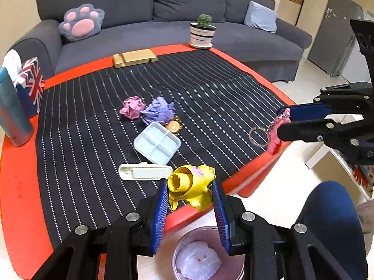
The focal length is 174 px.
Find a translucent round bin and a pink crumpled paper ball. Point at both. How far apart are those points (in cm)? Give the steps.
Translucent round bin: pixel (208, 257), depth ≈ 52.9 cm
Pink crumpled paper ball: pixel (132, 107), depth ≈ 28.2 cm
Difference across the image ≈ 50.6 cm
Depth difference = 52.9 - 28.2 = 24.7 cm
Distance = √(difference across the image² + depth difference²) = √(50.6² + 24.7²) = 56.3 cm
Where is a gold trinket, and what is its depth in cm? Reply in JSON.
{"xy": [173, 126], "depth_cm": 29.4}
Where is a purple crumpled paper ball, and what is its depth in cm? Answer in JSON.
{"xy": [159, 110], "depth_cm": 28.5}
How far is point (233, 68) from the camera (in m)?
0.503
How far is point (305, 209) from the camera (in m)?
0.334
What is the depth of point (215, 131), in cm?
31.5
